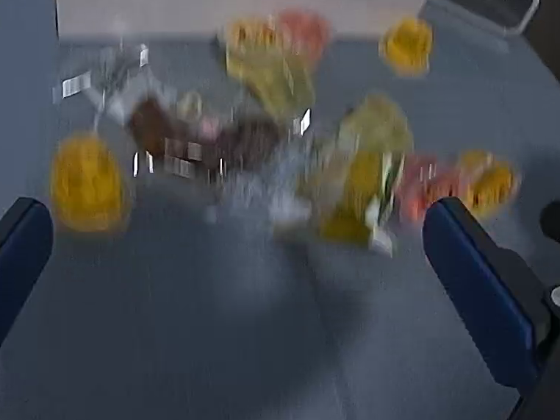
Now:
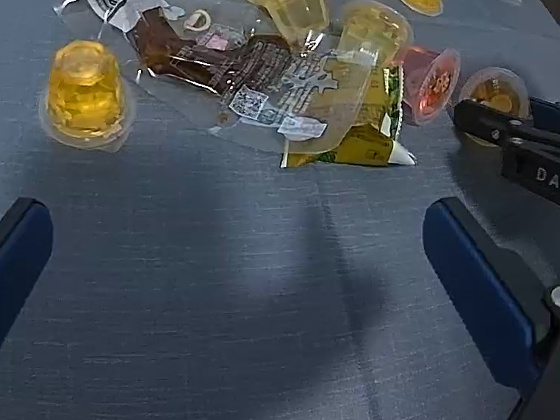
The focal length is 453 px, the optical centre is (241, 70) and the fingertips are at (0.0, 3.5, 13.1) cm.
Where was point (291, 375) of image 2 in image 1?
[279, 402]
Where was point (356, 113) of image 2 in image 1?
[341, 195]
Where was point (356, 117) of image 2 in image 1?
[341, 198]
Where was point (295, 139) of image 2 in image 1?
[284, 223]
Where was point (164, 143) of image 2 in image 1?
[163, 228]
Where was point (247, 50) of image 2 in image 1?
[236, 134]
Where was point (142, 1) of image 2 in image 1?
[136, 90]
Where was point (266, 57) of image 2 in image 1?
[254, 140]
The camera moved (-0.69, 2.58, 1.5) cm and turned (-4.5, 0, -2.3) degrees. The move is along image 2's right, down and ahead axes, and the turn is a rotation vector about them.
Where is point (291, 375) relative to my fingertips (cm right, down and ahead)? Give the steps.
In image 1: (279, 402)
Lens distortion: too large to triangulate
Estimated depth ≈ 14.2 cm
Right of the camera ≈ 1.9 cm
Down from the camera ≈ 11.5 cm
Offset = (right, down, depth) − fingertips = (1.9, 11.5, 14.2) − (0.0, 3.5, 13.1) = (1.9, 8.0, 1.1) cm
Is that point where the fingertips would close? no
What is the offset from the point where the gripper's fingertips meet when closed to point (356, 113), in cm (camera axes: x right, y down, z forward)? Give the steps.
In image 1: (341, 195)
Lens distortion: too large to triangulate
Estimated depth ≈ 20.7 cm
Right of the camera = (x − centre x) × depth ÷ focal length = (356 − 241) × 20.7 ÷ 453 = 5.3 cm
Down from the camera = (y − centre y) × depth ÷ focal length = (113 − 70) × 20.7 ÷ 453 = 2.0 cm
Offset = (right, down, depth) − fingertips = (5.3, 2.0, 20.7) − (0.0, 3.5, 13.1) = (5.3, -1.5, 7.6) cm
Is that point where the fingertips would close? no
